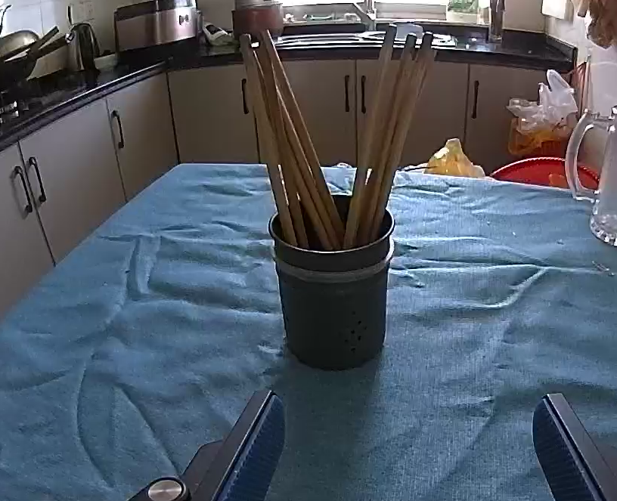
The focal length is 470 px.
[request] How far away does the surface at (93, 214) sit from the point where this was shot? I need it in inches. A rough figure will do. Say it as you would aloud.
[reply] fifty-three inches
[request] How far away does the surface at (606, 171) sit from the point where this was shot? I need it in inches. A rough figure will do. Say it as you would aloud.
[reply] seventeen inches
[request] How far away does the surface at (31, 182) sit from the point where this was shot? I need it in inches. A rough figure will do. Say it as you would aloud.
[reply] forty-two inches
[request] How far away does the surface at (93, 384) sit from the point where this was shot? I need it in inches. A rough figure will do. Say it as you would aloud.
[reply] thirteen inches
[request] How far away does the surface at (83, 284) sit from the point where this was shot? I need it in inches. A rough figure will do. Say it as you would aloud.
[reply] eighteen inches
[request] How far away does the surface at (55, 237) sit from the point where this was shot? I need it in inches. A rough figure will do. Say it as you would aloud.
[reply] forty-seven inches
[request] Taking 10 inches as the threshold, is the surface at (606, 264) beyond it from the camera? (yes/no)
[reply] yes
